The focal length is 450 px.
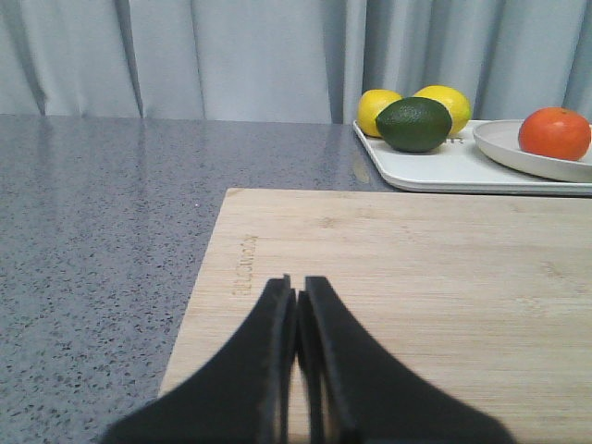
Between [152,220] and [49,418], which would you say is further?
[152,220]

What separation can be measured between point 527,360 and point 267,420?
0.186 meters

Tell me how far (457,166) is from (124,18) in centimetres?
47.0

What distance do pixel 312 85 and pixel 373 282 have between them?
46.0 cm

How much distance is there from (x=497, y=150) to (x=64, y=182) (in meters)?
0.438

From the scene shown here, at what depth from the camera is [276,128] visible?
65.0 centimetres

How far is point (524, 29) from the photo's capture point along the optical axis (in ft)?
2.212

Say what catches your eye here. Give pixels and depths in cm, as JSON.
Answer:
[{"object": "tray", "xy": [445, 171], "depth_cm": 48.6}]

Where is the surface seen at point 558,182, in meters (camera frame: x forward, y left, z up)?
(0.433, -0.247, 0.018)

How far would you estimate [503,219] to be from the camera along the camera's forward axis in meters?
0.346

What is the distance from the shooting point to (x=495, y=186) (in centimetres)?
42.7

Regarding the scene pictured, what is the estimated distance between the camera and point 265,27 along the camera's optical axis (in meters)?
0.630

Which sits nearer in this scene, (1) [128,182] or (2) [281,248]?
(2) [281,248]

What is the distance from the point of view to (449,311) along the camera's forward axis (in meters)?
0.237

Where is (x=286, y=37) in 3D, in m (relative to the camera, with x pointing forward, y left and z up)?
(0.636, 0.015, 0.229)

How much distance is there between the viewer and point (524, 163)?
1.538 feet

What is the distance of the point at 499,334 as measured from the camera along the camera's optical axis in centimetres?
22.2
